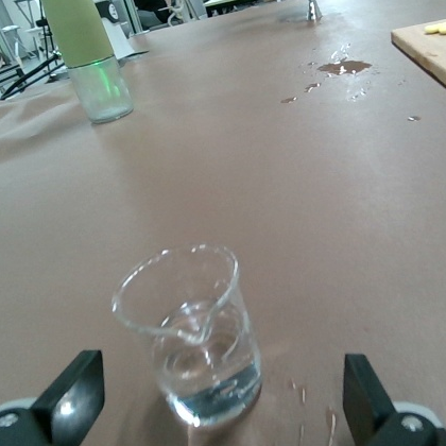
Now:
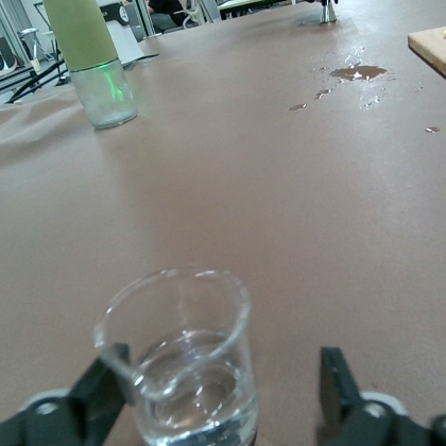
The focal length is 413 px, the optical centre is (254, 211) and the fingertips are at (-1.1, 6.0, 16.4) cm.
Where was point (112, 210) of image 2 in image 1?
[114, 198]
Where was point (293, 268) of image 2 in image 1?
[290, 242]
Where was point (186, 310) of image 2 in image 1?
[192, 284]
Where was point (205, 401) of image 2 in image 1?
[211, 359]
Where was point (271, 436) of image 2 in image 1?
[275, 388]
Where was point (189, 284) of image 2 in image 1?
[193, 260]
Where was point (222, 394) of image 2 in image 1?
[225, 350]
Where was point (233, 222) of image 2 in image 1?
[231, 205]
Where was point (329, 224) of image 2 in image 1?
[322, 202]
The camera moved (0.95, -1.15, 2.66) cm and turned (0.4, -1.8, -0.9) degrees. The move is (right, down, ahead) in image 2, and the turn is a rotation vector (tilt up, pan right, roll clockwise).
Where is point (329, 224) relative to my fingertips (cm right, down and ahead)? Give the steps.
Same point in image 1: (322, 202)
Lens distortion: small
With the camera's turn undone = (322, 202) rotated by (-0.4, 1.8, 0.9) degrees = (336, 206)
Parallax in y = 206 − 224 = -18 px
Pixels from centre = 206 − 211 = -5 px
Depth = (focal length × move down − pixels from centre × move ahead) ÷ parallax = (413 × (-1.15) − (-5) × 2.66) ÷ (-18) = (-474.95 − (-13.3)) ÷ (-18) = -461.65 ÷ (-18) = 25.6 cm
Right of the camera = (x − centre x) × depth ÷ focal length = (329 − 254) × 25.6 ÷ 413 = 4.6 cm
Down from the camera = (y − centre y) × depth ÷ focal length = (224 − 211) × 25.6 ÷ 413 = 0.8 cm
From the fingertips = (right, down, depth) − fingertips = (4.6, 0.8, 25.6) − (-1.1, 6.0, 16.4) = (5.7, -5.2, 9.2) cm
Between the fingers? no
